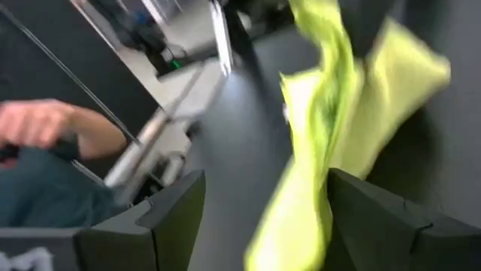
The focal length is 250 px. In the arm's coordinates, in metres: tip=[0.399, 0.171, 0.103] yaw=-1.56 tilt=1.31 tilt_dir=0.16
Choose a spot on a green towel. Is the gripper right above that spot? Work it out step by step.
Green towel: pixel (343, 106)
Spot straight below the gripper: (329, 270)
Error right in the picture ≈ 0.043 m
Error up in the picture ≈ 0.022 m
Picture right, in the arm's axes = (cos(yaw), sin(yaw)) = (cos(-1.56), sin(-1.56)) = (0.011, -1.000)
Picture up, in the arm's axes = (-sin(yaw), cos(yaw)) = (1.000, 0.011)
Move = error right × picture right + error up × picture up = 0.043 × (0.011, -1.000) + 0.022 × (1.000, 0.011) = (0.022, -0.043) m
New position = tip + move = (0.399, 0.171) + (0.022, -0.043) = (0.421, 0.128) m
Length of the move = √(0.022² + (-0.043)²) = 0.048 m
Lined up (within 0.02 m)? 0.048 ≥ 0.02, so no
